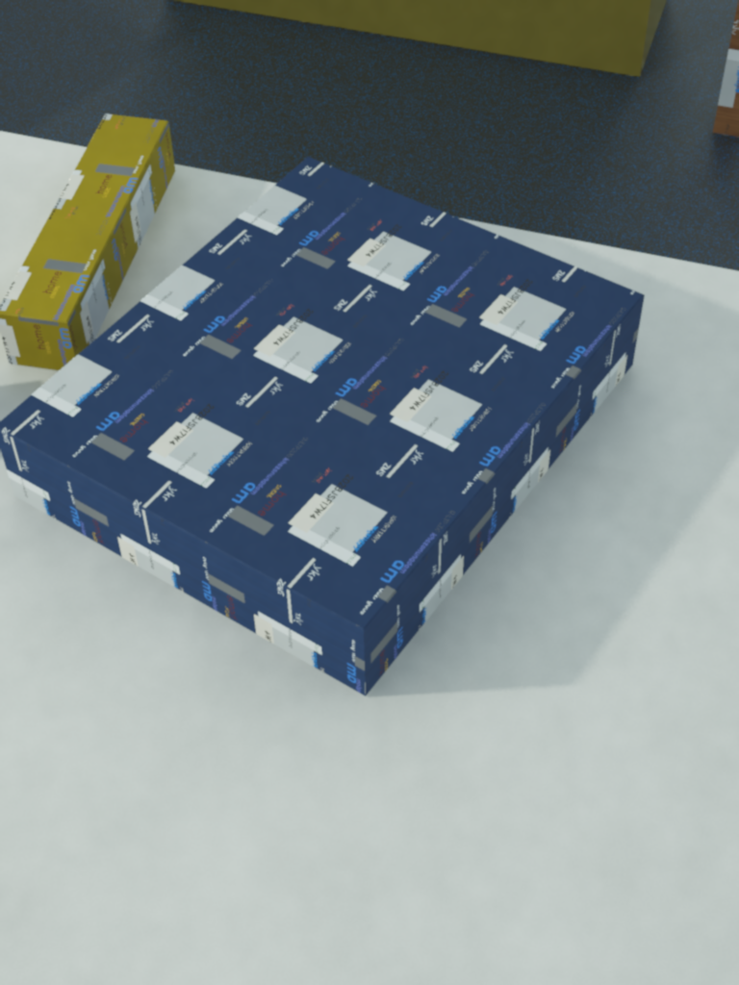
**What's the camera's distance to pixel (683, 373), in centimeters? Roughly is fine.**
about 83cm

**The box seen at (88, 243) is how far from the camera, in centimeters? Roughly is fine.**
about 85cm

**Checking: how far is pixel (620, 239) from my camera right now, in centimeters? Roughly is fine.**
about 219cm

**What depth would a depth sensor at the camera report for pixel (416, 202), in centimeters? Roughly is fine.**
about 85cm

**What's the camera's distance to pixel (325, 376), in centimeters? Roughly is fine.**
about 76cm

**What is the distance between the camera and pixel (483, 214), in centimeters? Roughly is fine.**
about 223cm

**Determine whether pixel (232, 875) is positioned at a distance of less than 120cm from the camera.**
yes

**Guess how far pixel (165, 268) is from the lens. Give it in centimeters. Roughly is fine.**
about 90cm

